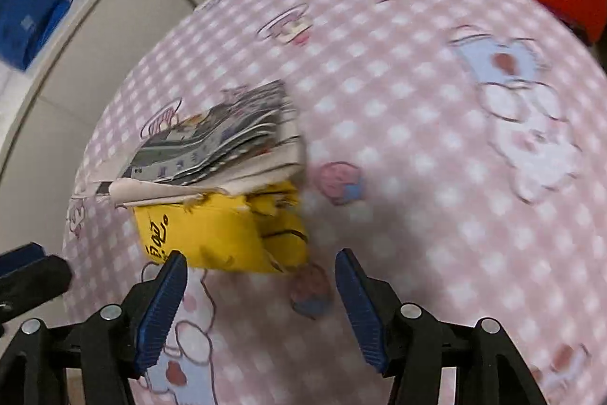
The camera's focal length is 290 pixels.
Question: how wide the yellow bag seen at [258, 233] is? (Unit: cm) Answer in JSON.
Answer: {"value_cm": 3.7}

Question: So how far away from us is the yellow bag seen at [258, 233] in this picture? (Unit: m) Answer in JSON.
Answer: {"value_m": 0.132}

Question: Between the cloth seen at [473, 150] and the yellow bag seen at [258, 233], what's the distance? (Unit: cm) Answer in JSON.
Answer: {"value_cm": 13.5}

